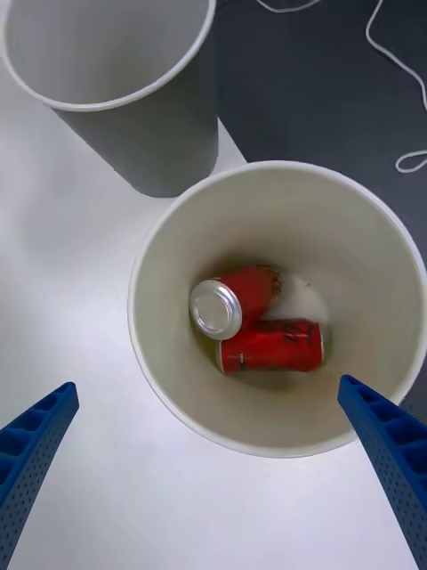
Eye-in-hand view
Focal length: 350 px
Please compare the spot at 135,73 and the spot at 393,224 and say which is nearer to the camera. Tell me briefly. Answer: The spot at 393,224.
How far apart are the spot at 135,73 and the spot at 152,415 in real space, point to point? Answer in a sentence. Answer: My estimate is 45.3 centimeters.
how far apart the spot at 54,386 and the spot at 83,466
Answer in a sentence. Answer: They're about 11.8 centimeters apart.
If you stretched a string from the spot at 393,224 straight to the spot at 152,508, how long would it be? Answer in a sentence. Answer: My estimate is 43.8 centimeters.
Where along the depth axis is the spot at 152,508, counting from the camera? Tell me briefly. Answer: 44.8 centimeters.
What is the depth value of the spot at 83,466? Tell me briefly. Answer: Roughly 47.2 centimeters from the viewpoint.
